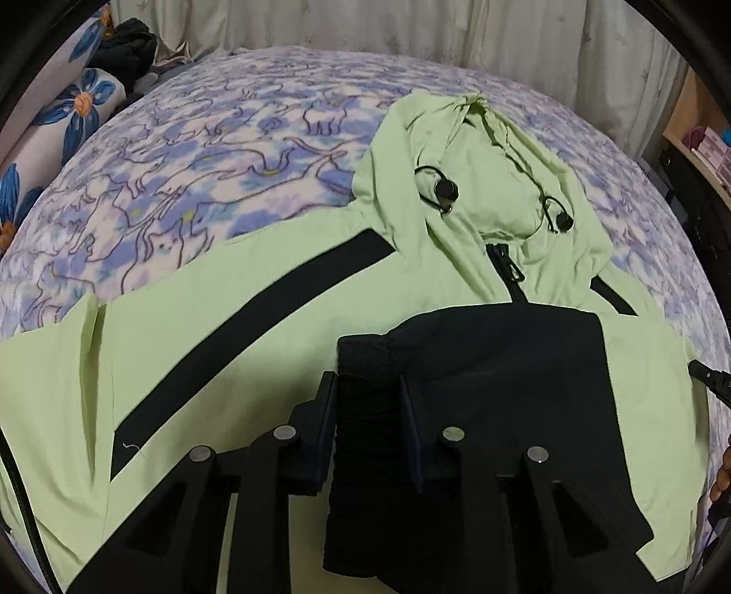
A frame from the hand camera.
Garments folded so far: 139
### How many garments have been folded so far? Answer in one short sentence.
So far, 139 garments have been folded.

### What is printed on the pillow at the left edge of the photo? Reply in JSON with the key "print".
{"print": "blue flowers with orange centers"}

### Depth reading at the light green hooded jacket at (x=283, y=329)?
5 inches.

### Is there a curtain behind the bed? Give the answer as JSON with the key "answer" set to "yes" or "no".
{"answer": "yes"}

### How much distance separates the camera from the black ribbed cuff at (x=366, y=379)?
Roughly 5 inches from the viewpoint.

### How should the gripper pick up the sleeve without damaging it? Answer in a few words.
Pinch the cuff gently, don't yank

